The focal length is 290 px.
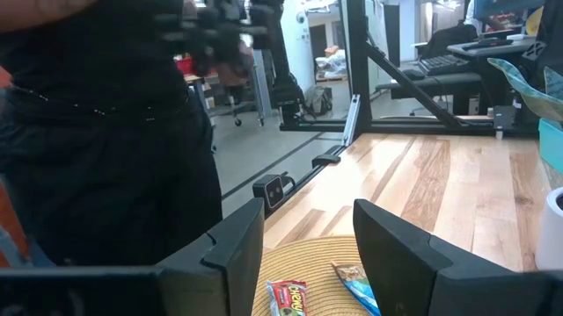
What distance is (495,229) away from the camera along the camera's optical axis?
0.353 m

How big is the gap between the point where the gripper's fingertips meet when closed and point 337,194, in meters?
0.402

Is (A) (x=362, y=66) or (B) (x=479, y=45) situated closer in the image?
(A) (x=362, y=66)

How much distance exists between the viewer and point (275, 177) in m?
0.477

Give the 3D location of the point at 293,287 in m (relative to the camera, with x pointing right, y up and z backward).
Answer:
(0.011, -0.129, -0.289)

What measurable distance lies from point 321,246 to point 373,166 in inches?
11.01

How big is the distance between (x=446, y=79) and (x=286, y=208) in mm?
941

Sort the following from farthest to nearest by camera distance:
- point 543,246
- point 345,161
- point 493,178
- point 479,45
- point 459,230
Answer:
point 479,45 > point 345,161 > point 493,178 > point 459,230 > point 543,246

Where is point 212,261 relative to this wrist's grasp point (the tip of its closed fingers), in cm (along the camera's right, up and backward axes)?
(-2.5, -0.3, 4.9)

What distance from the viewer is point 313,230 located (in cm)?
40.9

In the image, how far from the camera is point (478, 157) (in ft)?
1.801

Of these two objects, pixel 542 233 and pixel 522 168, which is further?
pixel 522 168

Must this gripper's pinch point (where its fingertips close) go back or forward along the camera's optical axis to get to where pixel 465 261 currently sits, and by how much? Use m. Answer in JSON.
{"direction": "back", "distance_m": 0.048}

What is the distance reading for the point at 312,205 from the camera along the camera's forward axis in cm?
47.5

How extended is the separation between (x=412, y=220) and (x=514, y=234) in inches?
4.45

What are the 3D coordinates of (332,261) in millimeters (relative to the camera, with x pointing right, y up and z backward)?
(59, -119, -337)

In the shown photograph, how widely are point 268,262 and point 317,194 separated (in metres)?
0.188

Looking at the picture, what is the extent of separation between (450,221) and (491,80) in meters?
0.849

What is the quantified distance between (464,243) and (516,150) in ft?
1.121

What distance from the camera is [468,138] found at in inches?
25.62

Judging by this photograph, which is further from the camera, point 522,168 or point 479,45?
point 479,45

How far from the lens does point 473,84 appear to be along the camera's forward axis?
1.025 meters

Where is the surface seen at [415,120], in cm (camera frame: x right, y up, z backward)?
(36.1, 10.8, -77.1)

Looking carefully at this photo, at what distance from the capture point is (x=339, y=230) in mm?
399

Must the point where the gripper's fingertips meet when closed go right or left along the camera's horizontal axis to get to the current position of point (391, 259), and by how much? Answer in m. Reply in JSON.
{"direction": "right", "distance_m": 0.019}

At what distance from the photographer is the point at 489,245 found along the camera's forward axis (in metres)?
0.329

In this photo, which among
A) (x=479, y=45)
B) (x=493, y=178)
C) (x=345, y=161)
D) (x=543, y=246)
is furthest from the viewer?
(x=479, y=45)
